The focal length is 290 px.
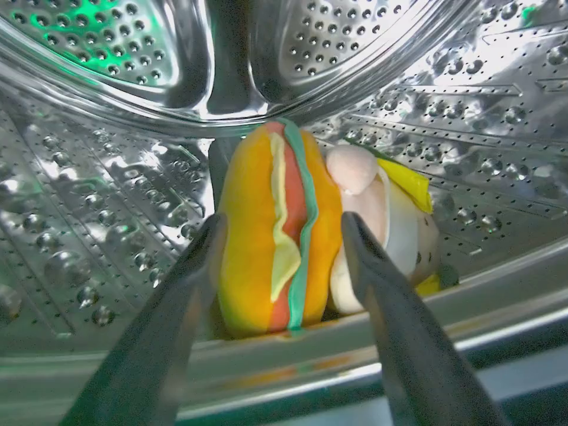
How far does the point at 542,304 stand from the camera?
0.334ft

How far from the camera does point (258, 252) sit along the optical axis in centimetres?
12.8

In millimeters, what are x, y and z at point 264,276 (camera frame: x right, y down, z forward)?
(-9, 28, 125)

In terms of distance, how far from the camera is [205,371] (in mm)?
108

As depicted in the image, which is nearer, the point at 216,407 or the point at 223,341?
the point at 216,407

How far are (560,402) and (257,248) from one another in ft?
0.387

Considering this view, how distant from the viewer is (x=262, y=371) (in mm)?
109

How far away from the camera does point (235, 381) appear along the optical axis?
4.18 inches

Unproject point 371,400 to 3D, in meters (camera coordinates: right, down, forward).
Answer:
(0.031, 0.068, 0.104)

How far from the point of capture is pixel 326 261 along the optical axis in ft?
0.425

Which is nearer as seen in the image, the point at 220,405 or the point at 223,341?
the point at 220,405

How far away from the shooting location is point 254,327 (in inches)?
4.86

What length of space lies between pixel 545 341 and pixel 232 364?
0.112m

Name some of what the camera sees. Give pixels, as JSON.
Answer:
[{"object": "plush laundry", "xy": [267, 236]}]

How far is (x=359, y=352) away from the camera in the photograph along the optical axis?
111mm

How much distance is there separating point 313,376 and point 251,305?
0.121ft
